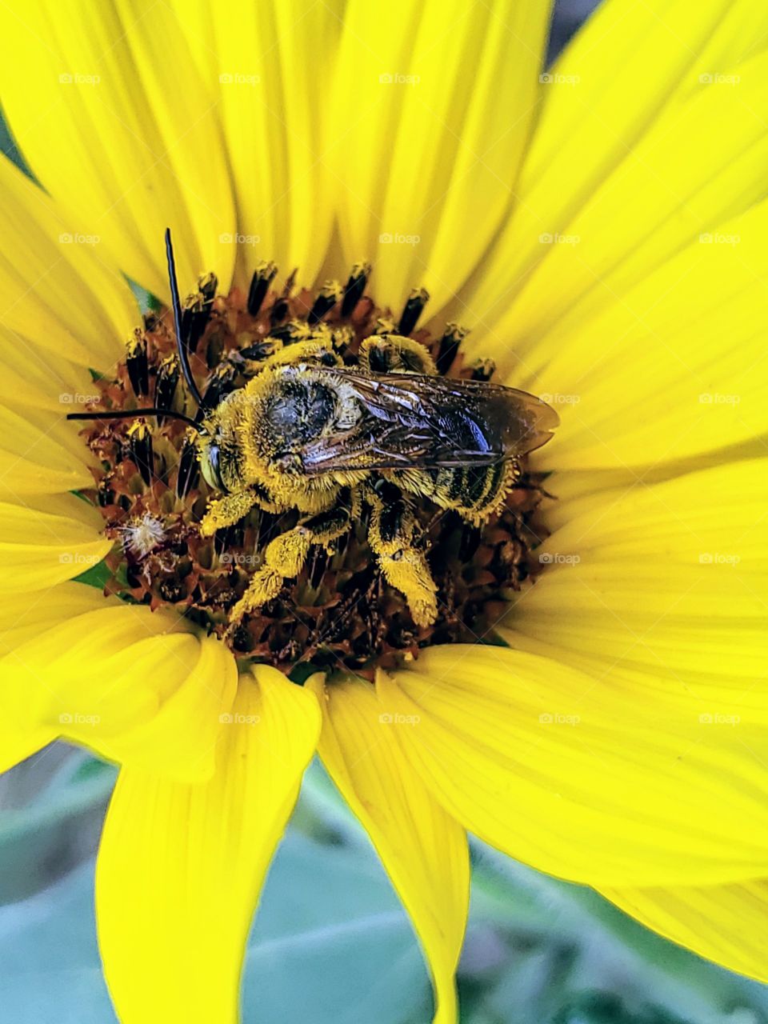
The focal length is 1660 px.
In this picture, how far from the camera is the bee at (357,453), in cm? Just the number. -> 7.5
